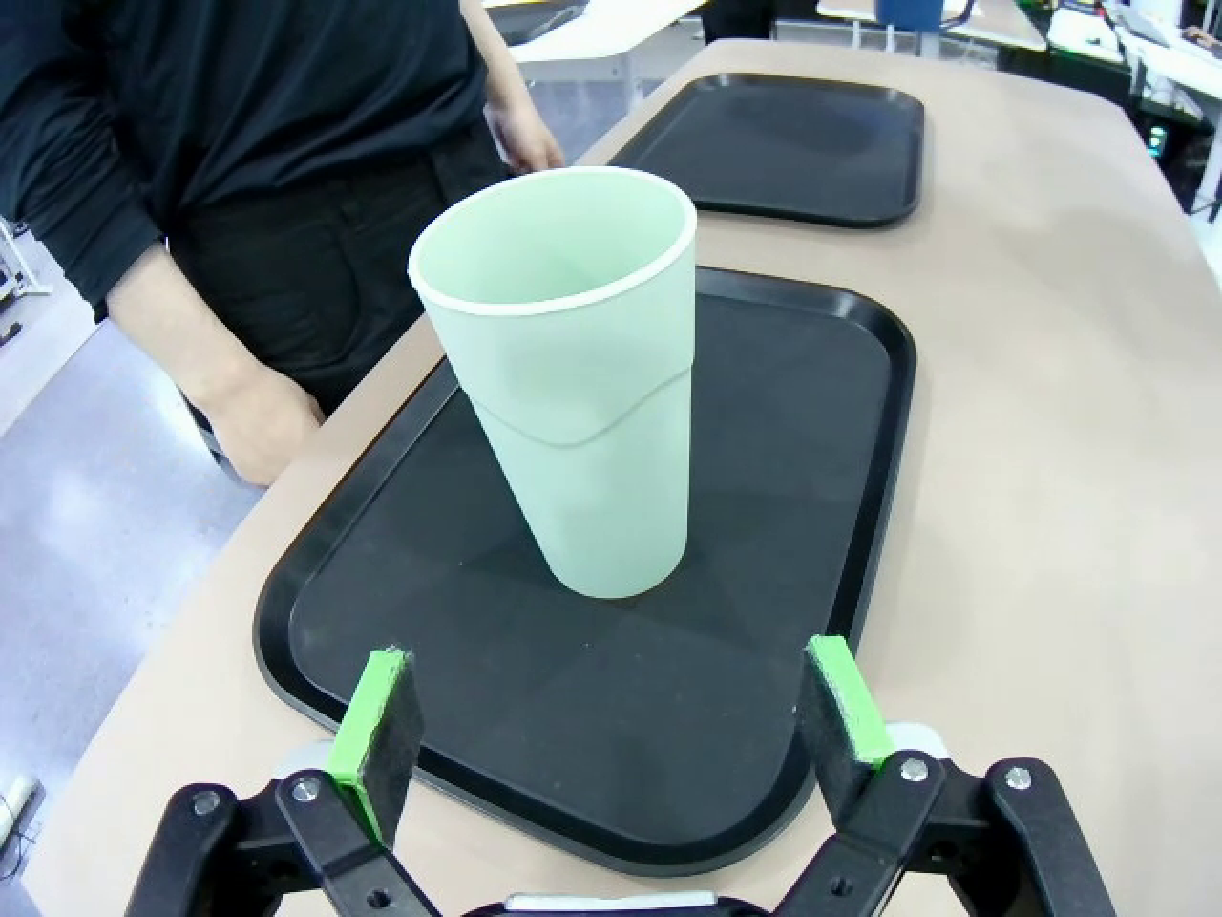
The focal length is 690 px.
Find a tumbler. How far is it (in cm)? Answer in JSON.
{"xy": [573, 384], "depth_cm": 19.1}
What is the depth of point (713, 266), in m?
0.440
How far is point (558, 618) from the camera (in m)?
0.294
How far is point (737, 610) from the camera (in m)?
0.285
